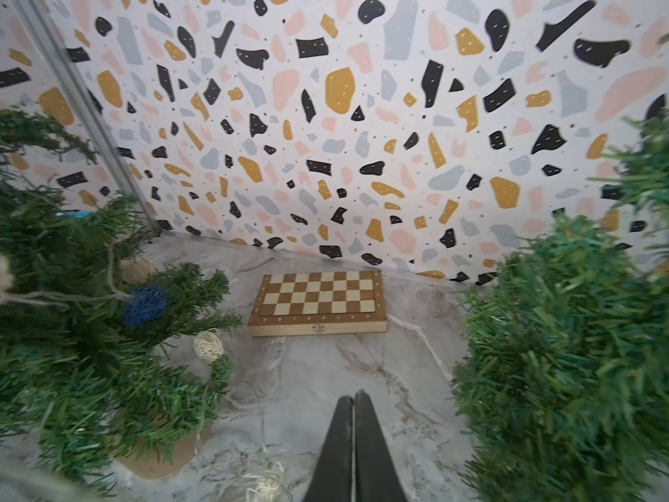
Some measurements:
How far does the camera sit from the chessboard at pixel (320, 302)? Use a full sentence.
Measured from the camera, the chessboard at pixel (320, 302) is 51.4 centimeters away.

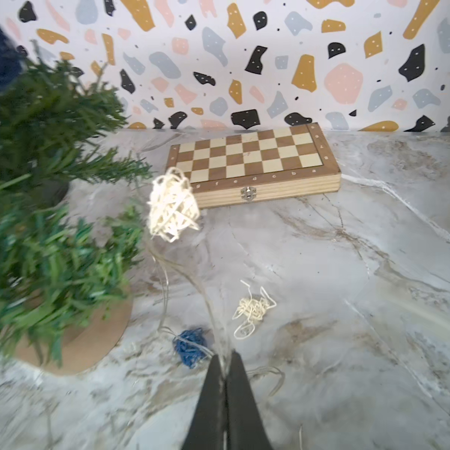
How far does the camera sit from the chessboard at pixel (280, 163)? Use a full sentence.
Measured from the camera, the chessboard at pixel (280, 163) is 34.6 centimeters away.

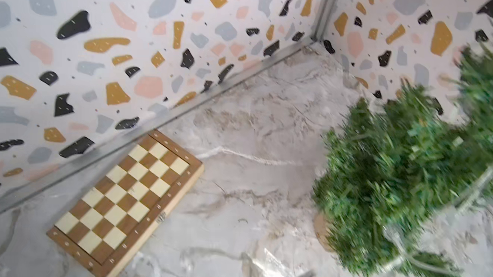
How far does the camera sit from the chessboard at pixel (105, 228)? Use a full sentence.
Measured from the camera, the chessboard at pixel (105, 228) is 40.7 centimeters away.

